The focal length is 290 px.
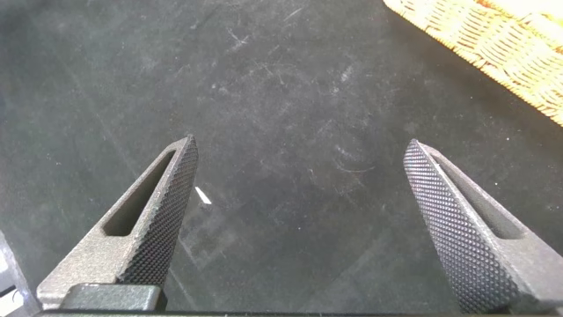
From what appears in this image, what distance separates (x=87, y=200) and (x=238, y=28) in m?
0.244

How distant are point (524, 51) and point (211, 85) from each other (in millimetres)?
275

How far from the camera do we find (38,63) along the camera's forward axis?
353 millimetres

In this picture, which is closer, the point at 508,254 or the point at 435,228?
the point at 508,254

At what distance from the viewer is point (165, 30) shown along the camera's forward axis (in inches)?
13.17

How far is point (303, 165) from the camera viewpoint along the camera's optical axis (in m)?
0.266

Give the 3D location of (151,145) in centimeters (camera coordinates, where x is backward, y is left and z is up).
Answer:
(-29.7, 13.3, 1.6)

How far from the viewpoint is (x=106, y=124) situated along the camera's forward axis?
313 mm

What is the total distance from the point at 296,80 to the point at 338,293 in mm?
200

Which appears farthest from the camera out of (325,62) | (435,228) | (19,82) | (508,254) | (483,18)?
(19,82)

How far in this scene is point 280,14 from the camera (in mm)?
313

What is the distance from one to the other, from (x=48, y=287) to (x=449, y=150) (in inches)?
10.85

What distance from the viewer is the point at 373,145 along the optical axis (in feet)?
0.853

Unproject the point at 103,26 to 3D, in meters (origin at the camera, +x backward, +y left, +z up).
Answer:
(-0.353, 0.220, 0.168)

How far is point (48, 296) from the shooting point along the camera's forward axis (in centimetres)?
6.7

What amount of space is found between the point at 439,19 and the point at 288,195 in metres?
0.212

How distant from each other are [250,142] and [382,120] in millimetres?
126

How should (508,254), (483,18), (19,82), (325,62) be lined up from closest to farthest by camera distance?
(508,254) < (483,18) < (325,62) < (19,82)

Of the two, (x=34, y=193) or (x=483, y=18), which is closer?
(x=483, y=18)

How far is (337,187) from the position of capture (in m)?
0.255

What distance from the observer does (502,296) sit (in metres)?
0.071

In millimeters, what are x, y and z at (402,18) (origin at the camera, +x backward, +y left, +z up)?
(-288, -125, 145)

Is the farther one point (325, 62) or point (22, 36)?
point (22, 36)
